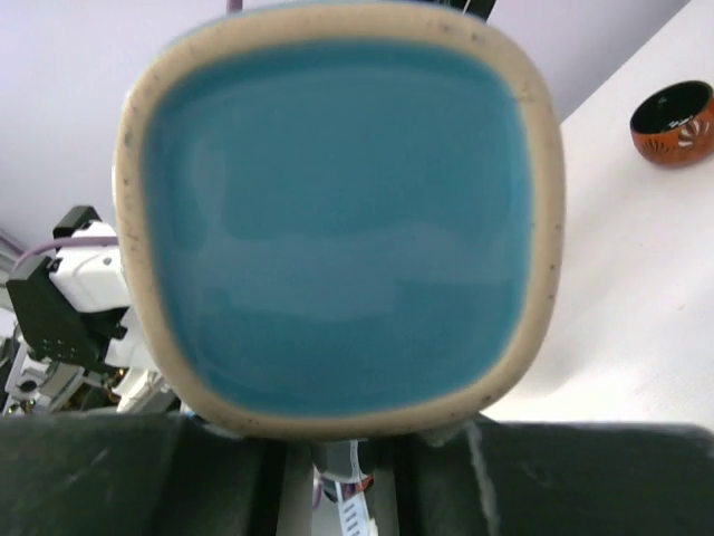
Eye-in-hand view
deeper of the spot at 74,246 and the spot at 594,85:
spot at 594,85
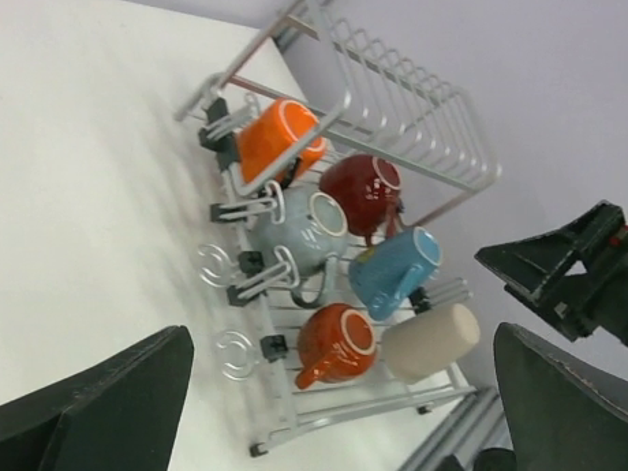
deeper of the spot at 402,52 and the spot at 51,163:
spot at 402,52
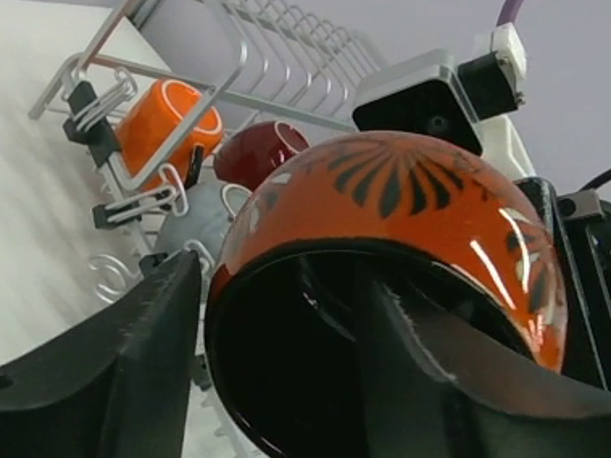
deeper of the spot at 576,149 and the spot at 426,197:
spot at 576,149
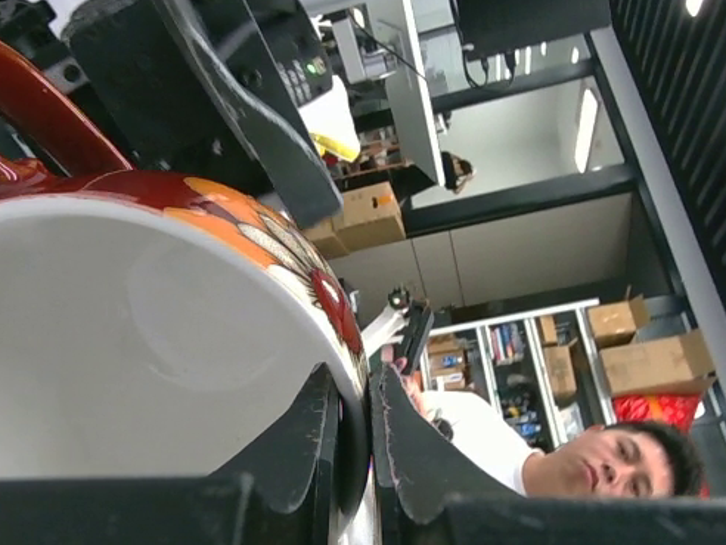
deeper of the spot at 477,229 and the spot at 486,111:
spot at 486,111
